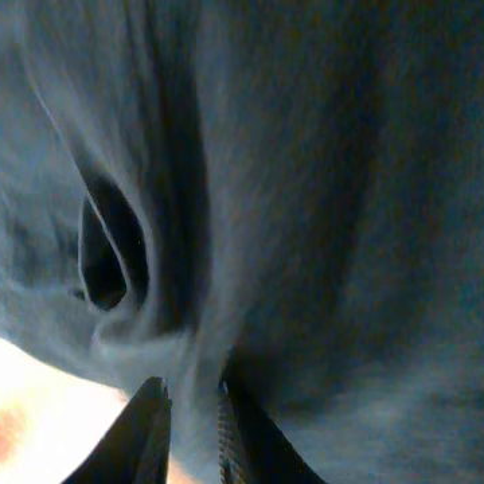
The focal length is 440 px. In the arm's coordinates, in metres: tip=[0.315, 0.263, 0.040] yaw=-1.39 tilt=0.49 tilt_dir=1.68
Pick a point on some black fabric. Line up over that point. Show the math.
Black fabric: pixel (409, 223)
Where the gripper would land: (265, 303)
Error right in the picture ≈ 0.034 m
Error up in the picture ≈ 0.031 m
Picture right, in the arm's axes = (cos(yaw), sin(yaw)) = (cos(-1.39), sin(-1.39)) = (0.180, -0.984)
Picture up, in the arm's axes = (-sin(yaw), cos(yaw)) = (0.984, 0.180)
Move = error right × picture right + error up × picture up = 0.034 × (0.180, -0.984) + 0.031 × (0.984, 0.180) = (0.037, -0.028) m
New position = tip + move = (0.315, 0.263) + (0.037, -0.028) = (0.352, 0.235) m
Distance to move = √(0.037² + (-0.028)²) = 0.046 m
Lined up before moving (within 0.02 m)? 0.046 ≥ 0.02, so no
